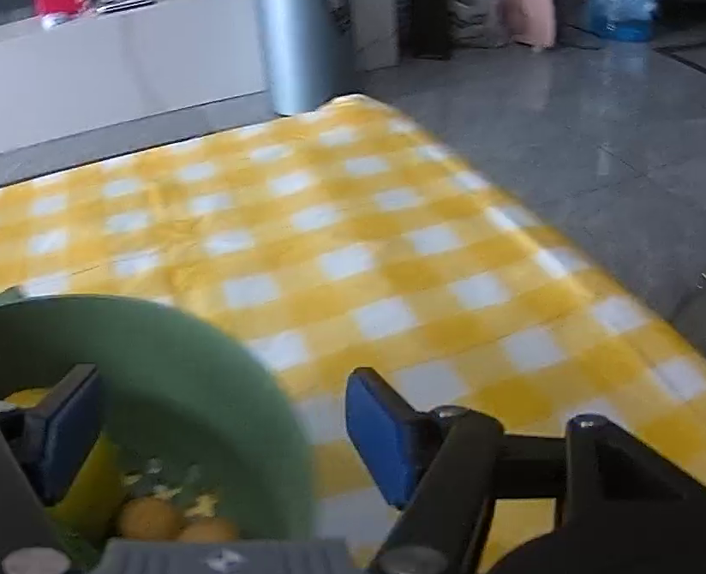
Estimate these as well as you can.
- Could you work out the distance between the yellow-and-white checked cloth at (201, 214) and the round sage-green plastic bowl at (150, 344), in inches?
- 8.4 inches
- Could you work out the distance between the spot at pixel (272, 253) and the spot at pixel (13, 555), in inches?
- 13.8 inches
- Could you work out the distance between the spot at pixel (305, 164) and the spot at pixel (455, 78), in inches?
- 55.6 inches
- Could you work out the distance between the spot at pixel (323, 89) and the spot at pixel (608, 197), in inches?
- 29.0 inches
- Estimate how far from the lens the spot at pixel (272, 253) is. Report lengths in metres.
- 0.400 metres
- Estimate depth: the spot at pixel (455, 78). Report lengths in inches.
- 69.7 inches
